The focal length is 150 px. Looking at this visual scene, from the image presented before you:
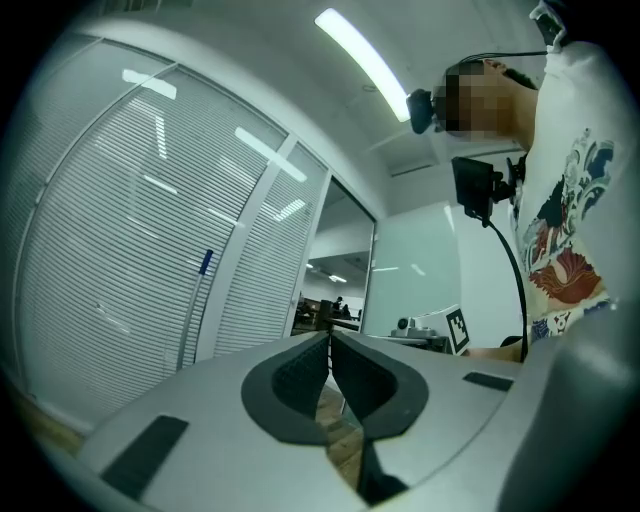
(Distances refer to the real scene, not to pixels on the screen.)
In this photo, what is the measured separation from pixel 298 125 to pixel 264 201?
0.914 metres

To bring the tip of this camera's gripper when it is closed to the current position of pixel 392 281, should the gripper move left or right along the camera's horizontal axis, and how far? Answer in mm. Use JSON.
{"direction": "right", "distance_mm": 731}

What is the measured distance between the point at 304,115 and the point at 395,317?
7.503 feet

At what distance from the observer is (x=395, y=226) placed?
68.52 inches

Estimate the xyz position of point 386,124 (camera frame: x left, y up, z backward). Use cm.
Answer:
(-95.1, 202.2, -180.5)

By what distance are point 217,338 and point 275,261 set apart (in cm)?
55.9

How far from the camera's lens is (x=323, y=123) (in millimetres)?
1405

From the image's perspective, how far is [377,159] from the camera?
2270 millimetres

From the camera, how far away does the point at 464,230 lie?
1312 millimetres

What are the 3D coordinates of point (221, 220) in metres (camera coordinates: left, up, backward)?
(0.575, 0.193, -0.734)

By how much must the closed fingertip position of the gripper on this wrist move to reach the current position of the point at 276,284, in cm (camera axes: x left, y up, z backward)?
(31.5, -13.5, -81.5)

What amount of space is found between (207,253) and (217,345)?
0.491m

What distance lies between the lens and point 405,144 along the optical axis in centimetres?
200.8

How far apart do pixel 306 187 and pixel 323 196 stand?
18.6cm

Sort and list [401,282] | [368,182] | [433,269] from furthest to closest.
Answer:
[368,182], [401,282], [433,269]

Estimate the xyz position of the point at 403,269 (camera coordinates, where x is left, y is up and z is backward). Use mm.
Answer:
(-845, -156, -1514)

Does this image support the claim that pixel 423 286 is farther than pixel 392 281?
No

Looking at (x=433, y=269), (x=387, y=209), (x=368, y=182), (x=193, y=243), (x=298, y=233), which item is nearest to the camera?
(x=193, y=243)

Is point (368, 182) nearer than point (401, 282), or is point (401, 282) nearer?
point (401, 282)

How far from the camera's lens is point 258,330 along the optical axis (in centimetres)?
80.6

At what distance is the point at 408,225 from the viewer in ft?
5.338

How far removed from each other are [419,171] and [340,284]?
118.78 inches

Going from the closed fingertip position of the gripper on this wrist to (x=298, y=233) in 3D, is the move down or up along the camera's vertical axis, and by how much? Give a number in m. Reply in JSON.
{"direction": "up", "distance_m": 0.211}

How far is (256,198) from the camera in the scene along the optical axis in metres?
0.869

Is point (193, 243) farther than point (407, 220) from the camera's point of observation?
No

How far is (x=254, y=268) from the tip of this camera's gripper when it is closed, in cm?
84.4

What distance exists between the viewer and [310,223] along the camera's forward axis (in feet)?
3.822
